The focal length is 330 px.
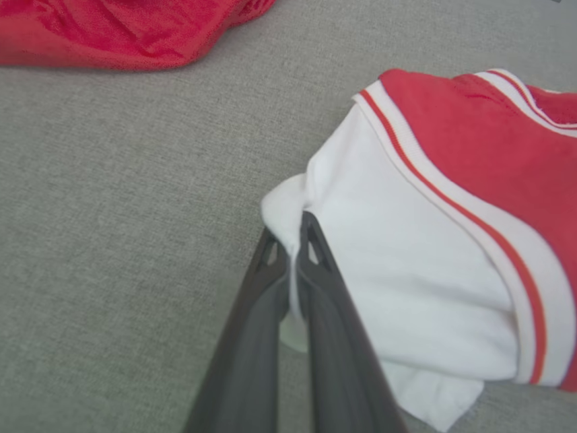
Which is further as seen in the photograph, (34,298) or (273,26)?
(273,26)

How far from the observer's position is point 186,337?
13.3cm

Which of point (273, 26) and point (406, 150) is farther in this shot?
point (273, 26)

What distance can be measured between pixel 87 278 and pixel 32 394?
0.04 m

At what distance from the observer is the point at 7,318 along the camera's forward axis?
0.13m

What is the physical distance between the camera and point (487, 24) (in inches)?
9.42

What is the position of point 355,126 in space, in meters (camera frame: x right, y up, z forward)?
(0.031, 0.041, 0.150)

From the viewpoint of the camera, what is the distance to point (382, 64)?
0.20m

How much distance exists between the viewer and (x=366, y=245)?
4.93 inches

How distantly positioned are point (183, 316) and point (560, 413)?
16.0 cm

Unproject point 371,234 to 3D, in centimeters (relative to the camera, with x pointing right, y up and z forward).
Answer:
(3.2, -0.7, 12.8)

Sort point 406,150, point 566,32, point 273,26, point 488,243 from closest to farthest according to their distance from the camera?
point 488,243
point 406,150
point 273,26
point 566,32

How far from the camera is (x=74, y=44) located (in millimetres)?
170

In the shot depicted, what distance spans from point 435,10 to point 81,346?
0.30 m

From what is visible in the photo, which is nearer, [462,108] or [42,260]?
[42,260]

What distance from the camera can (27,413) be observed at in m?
0.12

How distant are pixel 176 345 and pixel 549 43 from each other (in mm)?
328

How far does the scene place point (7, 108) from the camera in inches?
6.75

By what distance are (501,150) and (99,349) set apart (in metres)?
0.20

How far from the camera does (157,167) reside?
0.16m

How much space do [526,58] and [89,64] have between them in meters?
0.28

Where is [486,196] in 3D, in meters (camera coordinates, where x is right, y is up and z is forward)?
(0.088, 0.008, 0.143)

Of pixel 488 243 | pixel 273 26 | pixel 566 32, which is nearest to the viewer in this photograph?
pixel 488 243
